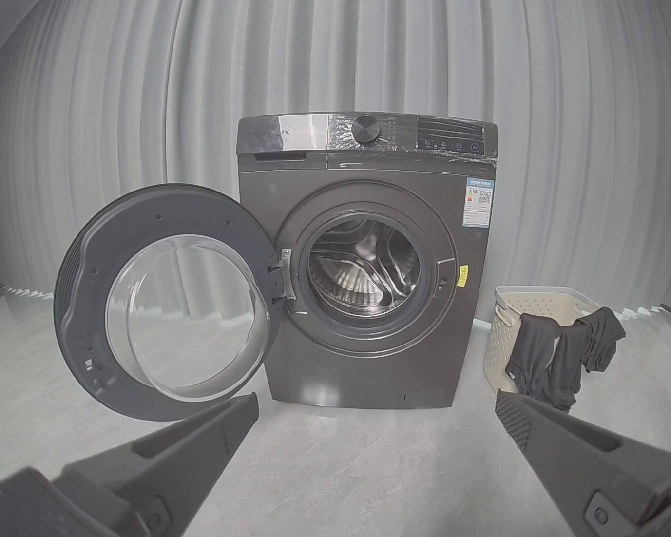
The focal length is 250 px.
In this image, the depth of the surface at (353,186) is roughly 53 cm.
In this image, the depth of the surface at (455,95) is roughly 88 cm.
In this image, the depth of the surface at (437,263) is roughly 56 cm.
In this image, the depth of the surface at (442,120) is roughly 45 cm.
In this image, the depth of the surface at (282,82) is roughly 91 cm.
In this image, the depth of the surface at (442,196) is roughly 50 cm.
